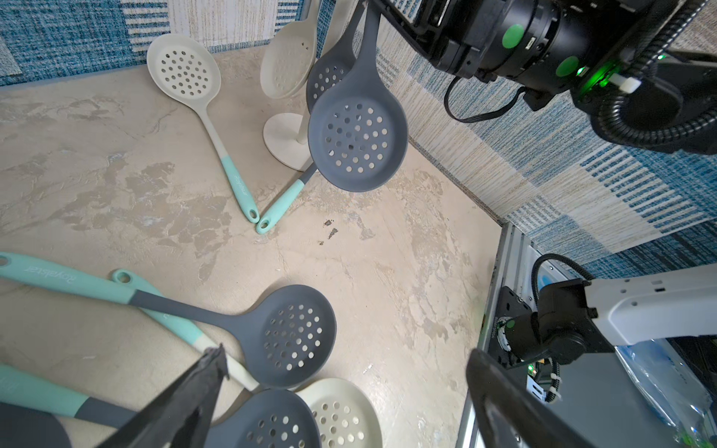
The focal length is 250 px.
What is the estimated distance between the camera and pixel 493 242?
0.572 metres

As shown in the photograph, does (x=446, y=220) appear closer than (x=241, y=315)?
No

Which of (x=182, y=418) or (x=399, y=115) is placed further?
(x=399, y=115)

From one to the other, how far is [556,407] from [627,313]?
213 millimetres

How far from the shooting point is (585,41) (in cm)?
20.3

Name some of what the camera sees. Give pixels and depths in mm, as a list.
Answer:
- grey skimmer (356,144): 267 mm

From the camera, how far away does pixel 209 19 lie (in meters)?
0.501

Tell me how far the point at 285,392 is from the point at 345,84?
29.1 cm

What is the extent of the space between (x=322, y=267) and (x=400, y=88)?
0.498 meters

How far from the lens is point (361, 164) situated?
0.271m

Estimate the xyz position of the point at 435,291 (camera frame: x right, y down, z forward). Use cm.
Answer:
(15.5, 12.0, 43.6)

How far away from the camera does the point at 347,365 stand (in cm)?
31.9

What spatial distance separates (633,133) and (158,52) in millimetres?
586

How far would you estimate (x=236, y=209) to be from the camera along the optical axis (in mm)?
357

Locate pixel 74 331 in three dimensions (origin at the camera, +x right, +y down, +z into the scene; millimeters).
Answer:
(-251, 99, 231)

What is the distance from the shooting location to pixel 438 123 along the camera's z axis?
630mm

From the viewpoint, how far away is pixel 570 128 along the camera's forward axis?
48.9 centimetres

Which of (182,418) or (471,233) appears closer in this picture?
(182,418)
